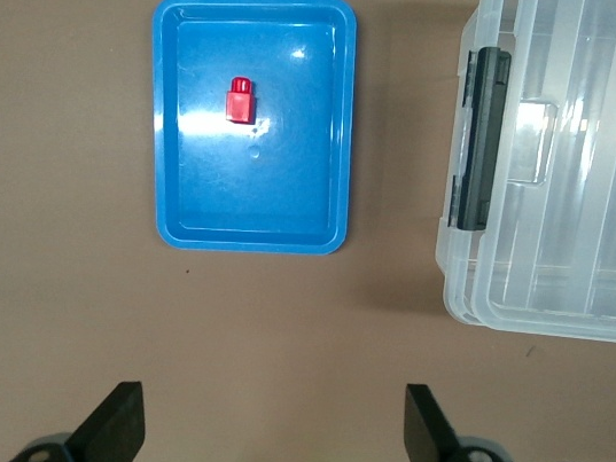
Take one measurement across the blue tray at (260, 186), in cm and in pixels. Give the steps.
Physical size: about 26.2 cm
Edges: (154, 123), (350, 125)
Size in the image = sqrt((350 - 154)^2 + (125 - 123)^2) = 196 px
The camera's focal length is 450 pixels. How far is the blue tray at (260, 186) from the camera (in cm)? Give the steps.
Depth = focal length * physical size / size in the image = 450 * 26.2 / 196 = 60.2 cm
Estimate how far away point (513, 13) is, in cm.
42.7
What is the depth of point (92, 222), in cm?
64.9
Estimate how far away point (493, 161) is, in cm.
44.6
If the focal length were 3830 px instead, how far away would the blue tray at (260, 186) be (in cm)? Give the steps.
Depth = focal length * physical size / size in the image = 3830 * 26.2 / 196 = 512.0 cm
